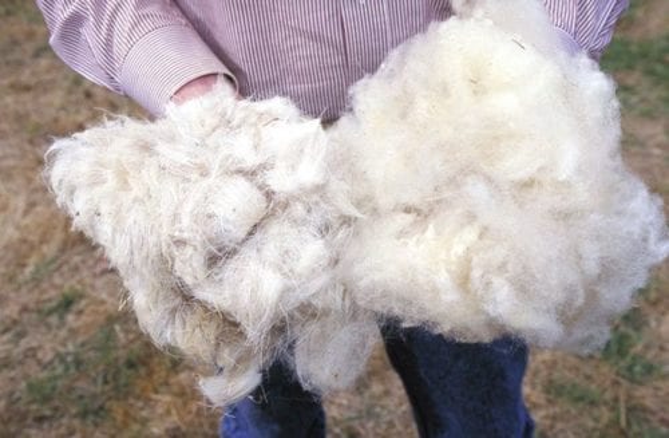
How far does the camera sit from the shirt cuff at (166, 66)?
roughly 132 centimeters

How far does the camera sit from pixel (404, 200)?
roughly 120 centimeters

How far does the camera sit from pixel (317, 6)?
roughly 134 centimeters

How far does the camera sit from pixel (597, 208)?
roughly 119 centimeters

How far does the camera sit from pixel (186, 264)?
roughly 116 centimeters

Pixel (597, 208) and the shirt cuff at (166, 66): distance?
roughly 51 centimeters

